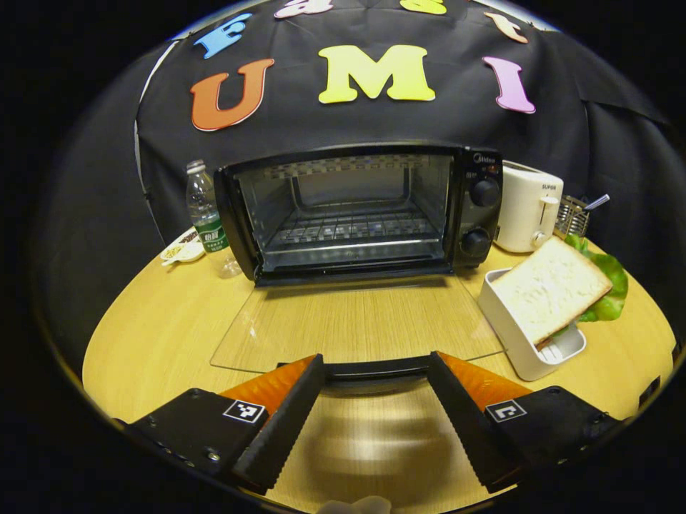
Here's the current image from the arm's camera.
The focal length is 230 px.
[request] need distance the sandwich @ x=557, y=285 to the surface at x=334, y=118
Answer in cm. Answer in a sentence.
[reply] They're about 64.9 centimetres apart.
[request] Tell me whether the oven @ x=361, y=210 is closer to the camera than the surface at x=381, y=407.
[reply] No
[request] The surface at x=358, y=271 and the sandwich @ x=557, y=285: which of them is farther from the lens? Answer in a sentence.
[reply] I think the surface at x=358, y=271.
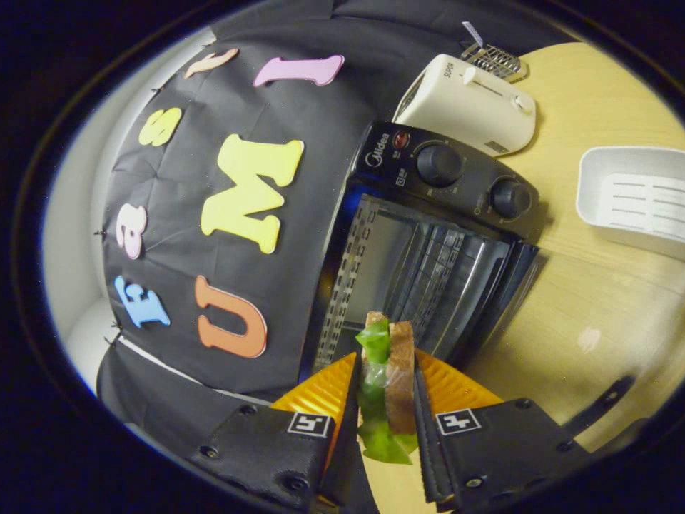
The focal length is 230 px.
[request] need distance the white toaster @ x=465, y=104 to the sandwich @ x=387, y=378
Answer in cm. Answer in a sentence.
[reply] They're about 29.5 centimetres apart.
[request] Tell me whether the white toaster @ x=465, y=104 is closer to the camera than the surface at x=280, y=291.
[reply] Yes
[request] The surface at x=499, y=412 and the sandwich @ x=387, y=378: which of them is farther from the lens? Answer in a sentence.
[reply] I think the sandwich @ x=387, y=378.
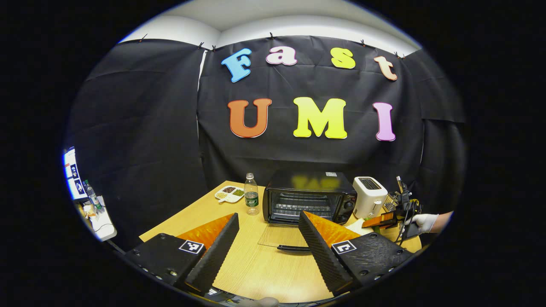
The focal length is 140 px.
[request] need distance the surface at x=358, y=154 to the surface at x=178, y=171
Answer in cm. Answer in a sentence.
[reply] They're about 119.4 centimetres apart.
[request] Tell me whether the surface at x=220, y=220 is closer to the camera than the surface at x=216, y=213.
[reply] Yes
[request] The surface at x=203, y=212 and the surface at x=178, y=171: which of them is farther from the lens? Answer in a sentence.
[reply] I think the surface at x=178, y=171.
